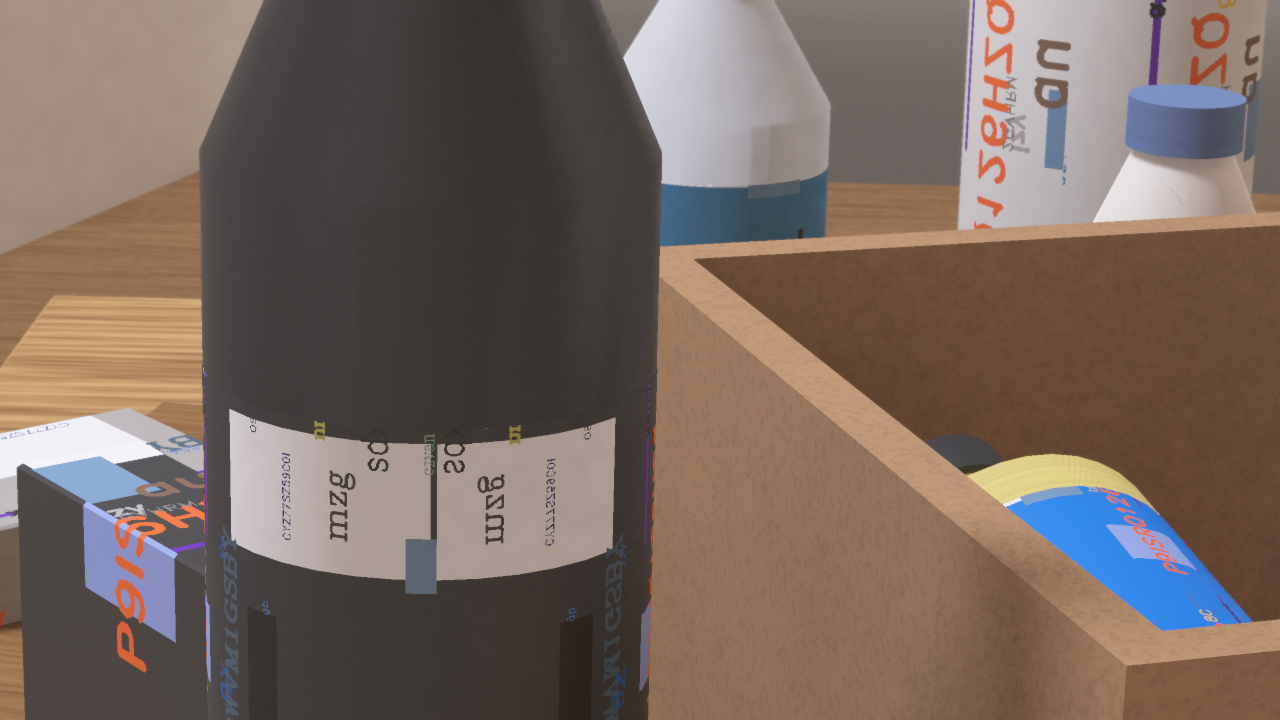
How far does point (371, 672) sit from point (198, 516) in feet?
0.390

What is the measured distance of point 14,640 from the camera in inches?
31.95

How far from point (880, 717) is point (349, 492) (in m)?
0.135

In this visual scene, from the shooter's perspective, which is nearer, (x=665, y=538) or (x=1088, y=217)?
(x=665, y=538)

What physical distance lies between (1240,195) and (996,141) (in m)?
0.143

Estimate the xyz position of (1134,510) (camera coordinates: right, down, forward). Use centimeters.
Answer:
(9.9, 3.0, 63.6)

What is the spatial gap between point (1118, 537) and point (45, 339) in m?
0.539

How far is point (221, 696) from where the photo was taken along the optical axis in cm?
53.4

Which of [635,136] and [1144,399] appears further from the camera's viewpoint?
[1144,399]

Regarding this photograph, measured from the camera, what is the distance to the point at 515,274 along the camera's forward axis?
495mm

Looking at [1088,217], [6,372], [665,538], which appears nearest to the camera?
[665,538]

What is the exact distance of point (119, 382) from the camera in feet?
3.371

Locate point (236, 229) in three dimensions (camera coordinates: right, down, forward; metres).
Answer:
(-0.064, -0.021, 0.505)

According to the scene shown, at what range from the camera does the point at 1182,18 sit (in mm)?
919

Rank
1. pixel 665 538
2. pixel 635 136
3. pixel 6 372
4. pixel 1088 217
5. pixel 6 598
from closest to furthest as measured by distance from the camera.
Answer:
pixel 635 136 → pixel 665 538 → pixel 6 598 → pixel 1088 217 → pixel 6 372

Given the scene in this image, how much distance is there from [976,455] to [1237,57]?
291mm

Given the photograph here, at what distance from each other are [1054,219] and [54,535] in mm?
391

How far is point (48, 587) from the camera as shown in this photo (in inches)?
25.43

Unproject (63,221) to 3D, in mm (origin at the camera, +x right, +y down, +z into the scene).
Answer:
(-887, -213, 4912)

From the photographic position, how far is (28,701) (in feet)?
2.172

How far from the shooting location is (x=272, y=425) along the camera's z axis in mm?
507

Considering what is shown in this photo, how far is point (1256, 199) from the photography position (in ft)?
17.332
